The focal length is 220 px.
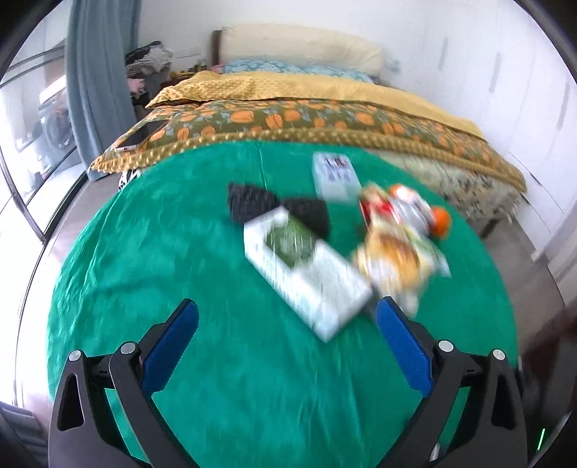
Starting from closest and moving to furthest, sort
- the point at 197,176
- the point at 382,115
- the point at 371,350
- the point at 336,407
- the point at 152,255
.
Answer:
the point at 336,407, the point at 371,350, the point at 152,255, the point at 197,176, the point at 382,115

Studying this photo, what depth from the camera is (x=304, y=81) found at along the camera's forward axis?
76.6 cm

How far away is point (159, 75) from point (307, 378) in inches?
95.69

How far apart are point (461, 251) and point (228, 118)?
497 millimetres

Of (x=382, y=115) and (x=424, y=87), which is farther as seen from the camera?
(x=424, y=87)

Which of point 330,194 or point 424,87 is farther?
point 424,87

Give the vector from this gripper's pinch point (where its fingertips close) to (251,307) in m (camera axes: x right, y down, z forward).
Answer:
(-0.033, 0.026, 0.062)

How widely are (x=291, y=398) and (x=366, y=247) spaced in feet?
0.468

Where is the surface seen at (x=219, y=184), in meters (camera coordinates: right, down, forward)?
(-0.102, -0.084, 0.311)

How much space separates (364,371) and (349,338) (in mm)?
34

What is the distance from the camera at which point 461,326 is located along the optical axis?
18.4cm

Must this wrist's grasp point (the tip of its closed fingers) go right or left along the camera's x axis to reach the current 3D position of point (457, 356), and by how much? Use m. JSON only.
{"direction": "right", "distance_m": 0.061}

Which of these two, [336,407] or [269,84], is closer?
[336,407]

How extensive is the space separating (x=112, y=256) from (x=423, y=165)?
2.406 ft

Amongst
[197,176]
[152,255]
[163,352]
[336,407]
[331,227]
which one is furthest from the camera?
[197,176]

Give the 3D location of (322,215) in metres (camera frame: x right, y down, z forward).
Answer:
(0.036, -0.027, 0.234)

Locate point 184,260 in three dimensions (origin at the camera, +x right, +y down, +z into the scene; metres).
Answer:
(-0.112, 0.021, 0.219)

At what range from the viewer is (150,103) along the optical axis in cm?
54.7

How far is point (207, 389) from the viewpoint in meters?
0.139

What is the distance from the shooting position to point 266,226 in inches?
8.00

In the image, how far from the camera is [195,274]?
210mm

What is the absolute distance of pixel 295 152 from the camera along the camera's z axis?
0.387 metres

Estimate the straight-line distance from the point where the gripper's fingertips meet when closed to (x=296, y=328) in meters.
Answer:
0.067

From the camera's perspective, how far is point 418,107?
827mm

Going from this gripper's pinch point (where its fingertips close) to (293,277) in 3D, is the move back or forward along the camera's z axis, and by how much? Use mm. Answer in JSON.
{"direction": "forward", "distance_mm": 42}

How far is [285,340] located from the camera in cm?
17.5

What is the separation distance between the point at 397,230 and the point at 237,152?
0.306 m
